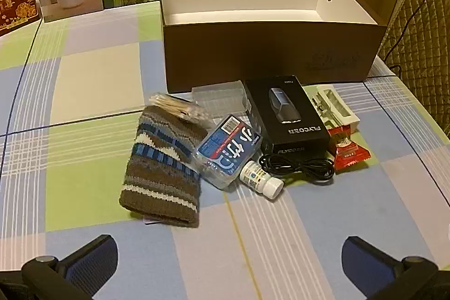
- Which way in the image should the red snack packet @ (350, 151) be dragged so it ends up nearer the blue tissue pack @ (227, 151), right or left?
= left
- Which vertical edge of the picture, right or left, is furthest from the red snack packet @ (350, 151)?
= left
